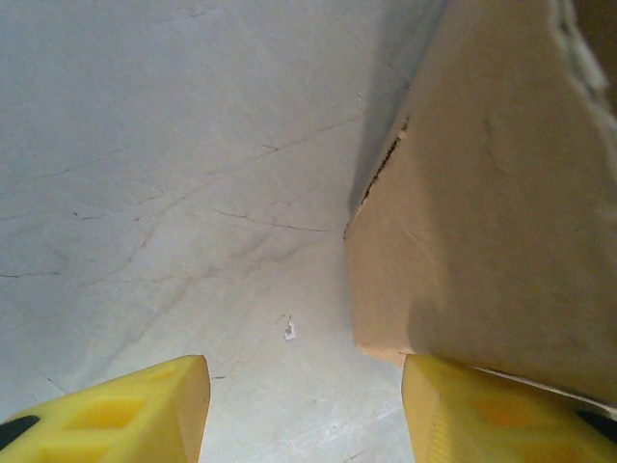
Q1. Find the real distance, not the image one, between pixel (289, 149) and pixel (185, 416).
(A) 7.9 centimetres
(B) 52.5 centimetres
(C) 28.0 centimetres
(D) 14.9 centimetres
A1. D

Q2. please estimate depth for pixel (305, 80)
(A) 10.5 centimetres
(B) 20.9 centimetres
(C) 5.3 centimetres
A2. B

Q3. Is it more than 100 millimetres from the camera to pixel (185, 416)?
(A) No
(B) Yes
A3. A

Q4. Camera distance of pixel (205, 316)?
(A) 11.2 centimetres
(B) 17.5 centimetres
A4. B

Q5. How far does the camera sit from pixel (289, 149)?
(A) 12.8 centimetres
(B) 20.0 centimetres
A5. B

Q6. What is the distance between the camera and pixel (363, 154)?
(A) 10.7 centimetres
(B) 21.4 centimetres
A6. B

